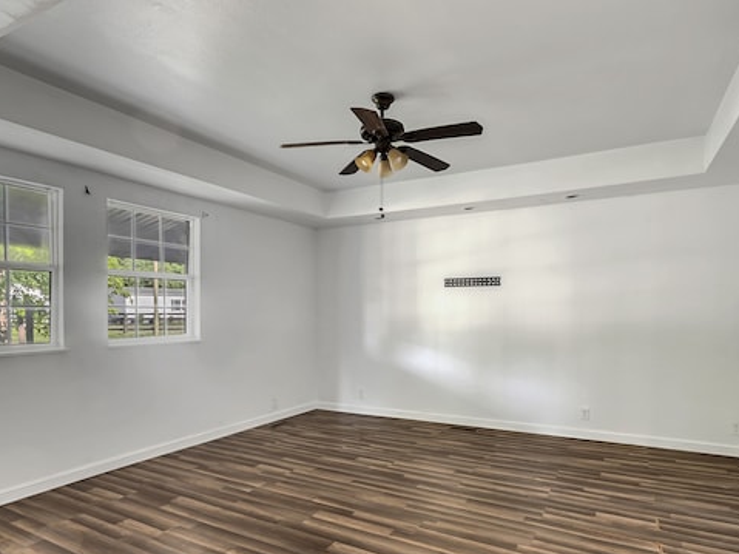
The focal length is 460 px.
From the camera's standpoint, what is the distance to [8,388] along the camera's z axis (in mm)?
3449

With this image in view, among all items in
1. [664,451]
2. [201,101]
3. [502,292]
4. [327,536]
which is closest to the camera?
[327,536]

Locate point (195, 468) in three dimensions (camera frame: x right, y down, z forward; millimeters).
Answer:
(-1548, 1704, 4123)

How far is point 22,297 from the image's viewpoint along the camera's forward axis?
362 cm

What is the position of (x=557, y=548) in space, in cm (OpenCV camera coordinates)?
(110, 158, 264)

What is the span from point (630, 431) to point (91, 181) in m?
5.68

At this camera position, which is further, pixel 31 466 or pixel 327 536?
pixel 31 466

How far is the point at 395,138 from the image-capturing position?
124 inches

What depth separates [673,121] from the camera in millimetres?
3638

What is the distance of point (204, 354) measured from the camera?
4999 millimetres

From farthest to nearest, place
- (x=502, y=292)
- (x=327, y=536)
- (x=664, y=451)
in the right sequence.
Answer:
(x=502, y=292) → (x=664, y=451) → (x=327, y=536)

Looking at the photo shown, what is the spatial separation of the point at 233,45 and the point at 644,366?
468 cm

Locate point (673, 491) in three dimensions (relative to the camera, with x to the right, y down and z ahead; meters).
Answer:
(2.32, 1.63, 3.44)

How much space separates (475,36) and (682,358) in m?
3.84

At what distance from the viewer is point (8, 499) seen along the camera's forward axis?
11.1 ft

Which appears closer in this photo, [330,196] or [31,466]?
[31,466]

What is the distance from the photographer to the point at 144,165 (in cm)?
387

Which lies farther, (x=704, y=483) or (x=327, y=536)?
(x=704, y=483)

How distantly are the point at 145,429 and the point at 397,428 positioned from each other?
8.85 ft

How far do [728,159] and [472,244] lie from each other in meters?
2.59

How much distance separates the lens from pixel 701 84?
301cm

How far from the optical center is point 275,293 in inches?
234

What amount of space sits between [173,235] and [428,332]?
125 inches
